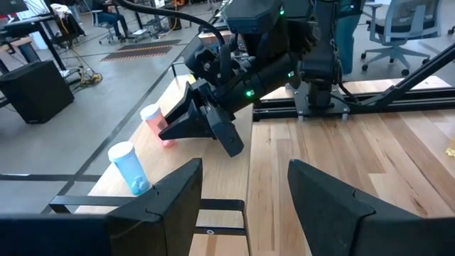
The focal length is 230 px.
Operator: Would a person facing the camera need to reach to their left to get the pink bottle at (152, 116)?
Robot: no
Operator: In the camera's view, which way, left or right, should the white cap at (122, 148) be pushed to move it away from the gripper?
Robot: left
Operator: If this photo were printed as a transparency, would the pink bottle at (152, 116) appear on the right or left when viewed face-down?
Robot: right
